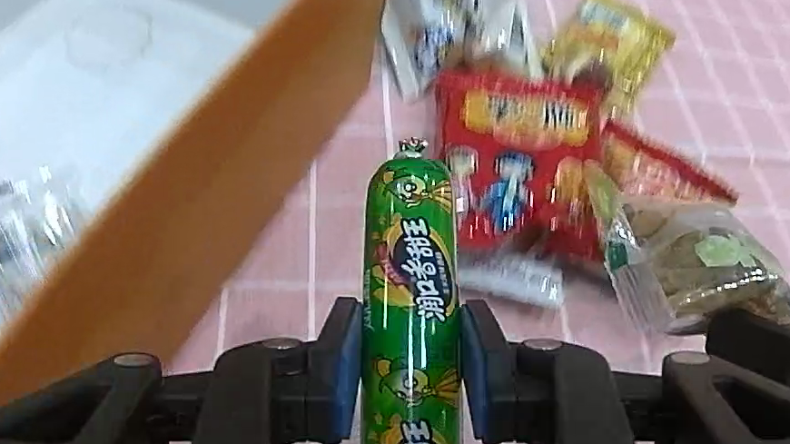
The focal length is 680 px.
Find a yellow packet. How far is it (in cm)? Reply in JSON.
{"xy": [604, 50], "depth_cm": 41.8}
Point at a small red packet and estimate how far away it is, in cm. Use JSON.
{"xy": [518, 141], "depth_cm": 32.2}
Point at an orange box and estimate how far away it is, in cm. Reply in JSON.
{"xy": [180, 63], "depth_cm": 36.5}
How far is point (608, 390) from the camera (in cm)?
8.8
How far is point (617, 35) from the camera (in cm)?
43.1
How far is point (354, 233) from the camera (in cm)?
31.8
